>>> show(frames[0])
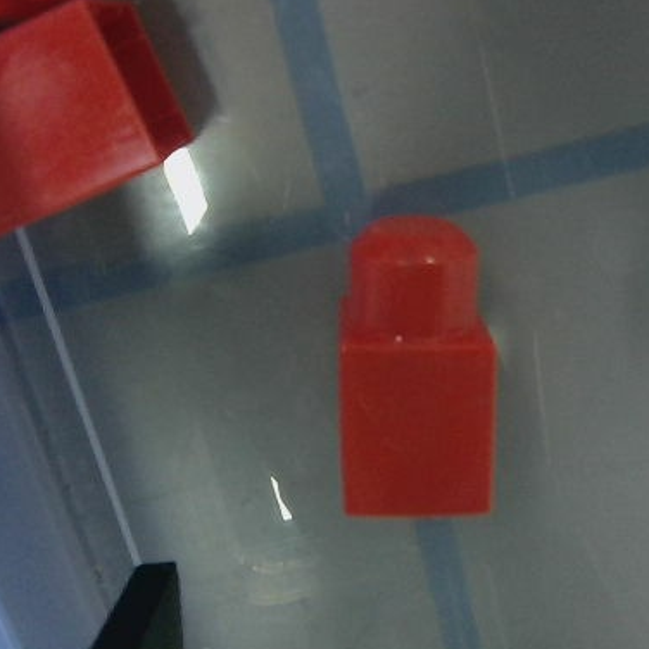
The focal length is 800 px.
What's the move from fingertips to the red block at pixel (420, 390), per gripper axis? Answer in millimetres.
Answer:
right by 0; up by 38; forward by 1
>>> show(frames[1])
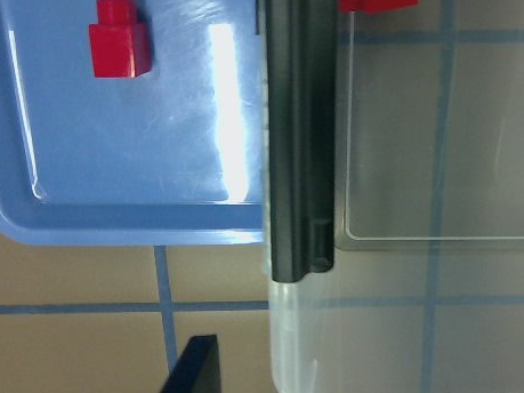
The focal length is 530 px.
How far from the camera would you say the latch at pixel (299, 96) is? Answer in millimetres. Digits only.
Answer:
245
